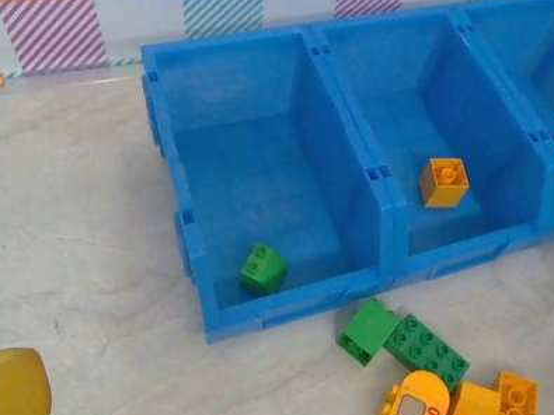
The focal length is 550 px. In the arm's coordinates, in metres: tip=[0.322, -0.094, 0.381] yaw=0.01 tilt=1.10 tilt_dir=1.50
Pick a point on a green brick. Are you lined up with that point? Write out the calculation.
Green brick: pixel (363, 335)
Going straight down, the gripper lands: below the image
Error right in the image ≈ 0.084 m
Error up in the image ≈ 0.128 m
Image right, in the arm's axes = (cos(yaw), sin(yaw)) = (cos(0.01), sin(0.01)) = (1.000, 0.010)
Image up, in the arm's axes = (-sin(yaw), cos(yaw)) = (-0.010, 1.000)
Move = error right × image right + error up × image up = 0.084 × (1.000, 0.010) + 0.128 × (-0.010, 1.000) = (0.083, 0.129) m
Goal = tip + move = (0.322, -0.094) + (0.083, 0.129) = (0.405, 0.035) m
Distance to move = √(0.083² + 0.129²) = 0.153 m
Lined up (within 0.02 m)? 0.153 ≥ 0.02, so no
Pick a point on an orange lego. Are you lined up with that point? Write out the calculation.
Orange lego: pixel (442, 181)
Going straight down, the gripper lands: below the image
Error right in the image ≈ 0.167 m
Error up in the image ≈ 0.276 m
Image right, in the arm's axes = (cos(yaw), sin(yaw)) = (cos(0.01), sin(0.01)) = (1.000, 0.010)
Image up, in the arm's axes = (-sin(yaw), cos(yaw)) = (-0.010, 1.000)
Move = error right × image right + error up × image up = 0.167 × (1.000, 0.010) + 0.276 × (-0.010, 1.000) = (0.164, 0.278) m
Goal = tip + move = (0.322, -0.094) + (0.164, 0.278) = (0.486, 0.184) m
Distance to move = √(0.164² + 0.278²) = 0.323 m
Lined up (within 0.02 m)? 0.323 ≥ 0.02, so no
